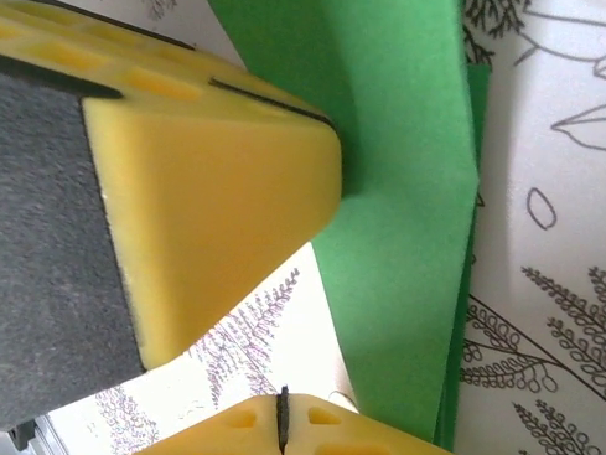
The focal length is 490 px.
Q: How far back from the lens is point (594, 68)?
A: I'd say 5.7 centimeters.
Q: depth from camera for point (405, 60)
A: The camera is 6.9 centimeters from point (405, 60).
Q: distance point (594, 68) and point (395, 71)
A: Best guess: 2.5 centimeters.
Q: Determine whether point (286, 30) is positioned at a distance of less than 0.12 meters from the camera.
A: yes
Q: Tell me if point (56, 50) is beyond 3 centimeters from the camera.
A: yes
